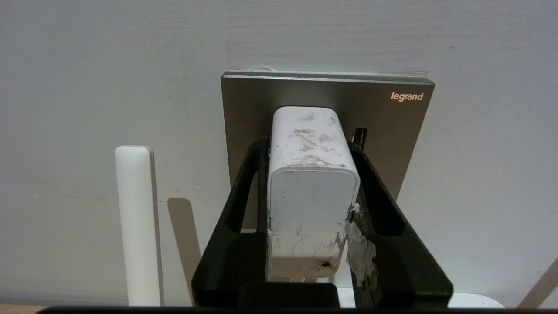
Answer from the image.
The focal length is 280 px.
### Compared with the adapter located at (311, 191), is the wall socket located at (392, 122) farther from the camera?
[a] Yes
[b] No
a

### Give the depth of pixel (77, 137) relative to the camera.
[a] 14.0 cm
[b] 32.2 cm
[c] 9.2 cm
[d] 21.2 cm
a

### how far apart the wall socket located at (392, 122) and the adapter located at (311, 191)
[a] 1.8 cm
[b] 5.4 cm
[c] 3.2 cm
b

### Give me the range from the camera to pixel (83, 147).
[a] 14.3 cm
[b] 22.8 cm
a

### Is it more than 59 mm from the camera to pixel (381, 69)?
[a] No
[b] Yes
b

